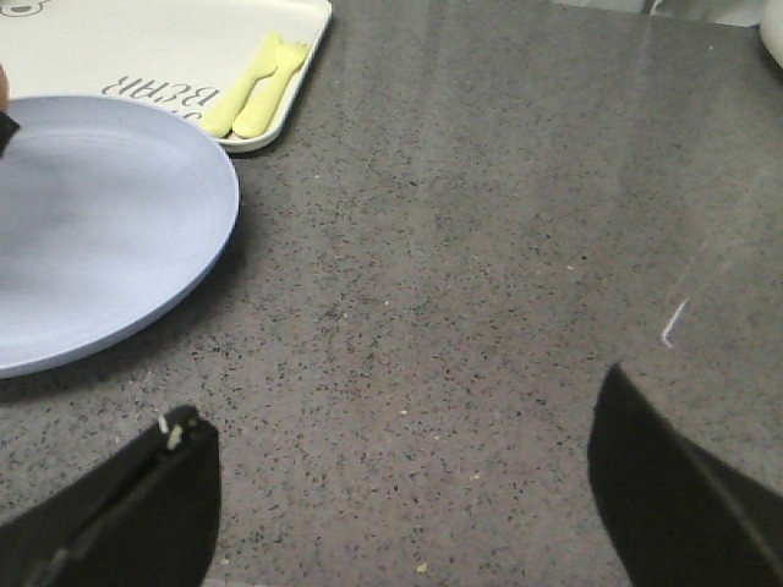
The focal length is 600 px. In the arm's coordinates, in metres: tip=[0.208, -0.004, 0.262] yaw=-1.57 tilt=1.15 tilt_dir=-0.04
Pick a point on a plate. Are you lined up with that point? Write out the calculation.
Plate: at (120, 192)
Going straight down, the gripper lands: below the picture
Error right in the picture ≈ -0.165 m
Error up in the picture ≈ 0.253 m
Picture right, in the arm's axes = (cos(yaw), sin(yaw)) = (cos(-1.57), sin(-1.57)) = (0.001, -1.000)
Picture up, in the arm's axes = (-sin(yaw), cos(yaw)) = (1.000, 0.001)
Move = error right × picture right + error up × picture up = -0.165 × (0.001, -1.000) + 0.253 × (1.000, 0.001) = (0.253, 0.165) m
New position = tip + move = (0.208, -0.004) + (0.253, 0.165) = (0.461, 0.161) m
Distance to move = √(0.253² + 0.165²) = 0.302 m
Lined up (within 0.02 m)? 0.302 ≥ 0.02, so no
